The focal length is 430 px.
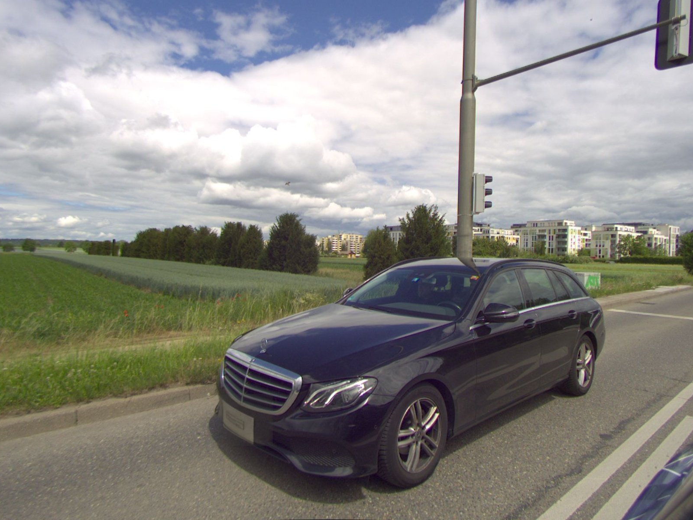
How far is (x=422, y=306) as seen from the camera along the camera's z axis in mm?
4940

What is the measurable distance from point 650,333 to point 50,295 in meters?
23.4

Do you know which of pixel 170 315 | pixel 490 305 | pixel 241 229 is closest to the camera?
pixel 490 305

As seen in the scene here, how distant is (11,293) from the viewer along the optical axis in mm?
18990

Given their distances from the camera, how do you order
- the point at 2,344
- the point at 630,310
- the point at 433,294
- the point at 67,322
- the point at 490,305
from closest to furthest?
the point at 490,305 < the point at 433,294 < the point at 2,344 < the point at 67,322 < the point at 630,310

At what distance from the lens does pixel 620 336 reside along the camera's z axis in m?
8.13

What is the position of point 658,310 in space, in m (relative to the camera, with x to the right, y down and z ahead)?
(8.58, 1.33, 12.15)

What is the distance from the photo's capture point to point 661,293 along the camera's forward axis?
55.0ft

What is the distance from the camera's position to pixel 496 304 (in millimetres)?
4376

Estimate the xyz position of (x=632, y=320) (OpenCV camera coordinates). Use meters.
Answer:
(6.72, 1.36, 10.39)

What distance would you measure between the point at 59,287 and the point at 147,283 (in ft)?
18.3

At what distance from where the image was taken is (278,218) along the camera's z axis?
3900 centimetres

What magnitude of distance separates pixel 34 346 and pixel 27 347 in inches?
8.4

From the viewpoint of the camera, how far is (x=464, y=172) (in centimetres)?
1011

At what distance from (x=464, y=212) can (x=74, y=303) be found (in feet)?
50.2

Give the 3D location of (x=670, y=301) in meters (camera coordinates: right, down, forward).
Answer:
(10.77, 1.31, 14.72)

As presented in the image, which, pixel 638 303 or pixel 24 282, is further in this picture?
pixel 24 282

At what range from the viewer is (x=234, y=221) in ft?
163

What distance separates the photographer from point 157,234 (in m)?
73.2

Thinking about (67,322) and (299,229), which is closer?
(67,322)

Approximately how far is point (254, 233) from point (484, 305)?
1651 inches

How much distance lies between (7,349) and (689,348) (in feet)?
43.7
